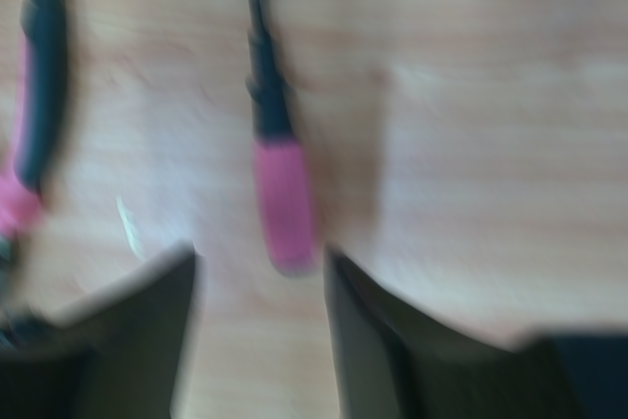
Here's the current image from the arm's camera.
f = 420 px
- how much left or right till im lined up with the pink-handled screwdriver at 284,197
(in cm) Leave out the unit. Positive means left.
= -0.8
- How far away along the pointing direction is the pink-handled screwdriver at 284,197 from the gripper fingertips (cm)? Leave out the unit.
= 3.1
